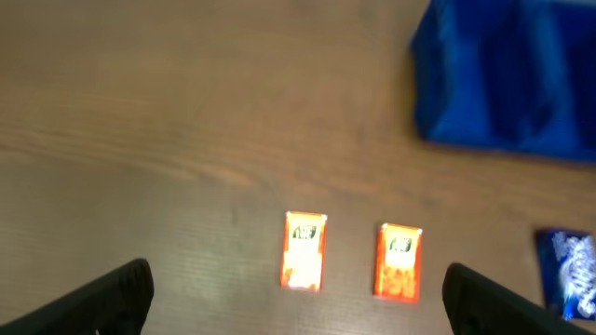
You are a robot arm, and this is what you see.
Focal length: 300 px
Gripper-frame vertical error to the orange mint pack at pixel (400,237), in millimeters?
101 millimeters down
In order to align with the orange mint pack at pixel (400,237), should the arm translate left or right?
right
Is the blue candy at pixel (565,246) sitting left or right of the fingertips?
right
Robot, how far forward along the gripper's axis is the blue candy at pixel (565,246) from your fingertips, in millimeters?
151 millimeters
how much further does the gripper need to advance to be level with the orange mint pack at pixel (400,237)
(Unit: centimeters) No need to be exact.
15 centimeters
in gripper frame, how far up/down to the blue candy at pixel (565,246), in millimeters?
106 millimeters down
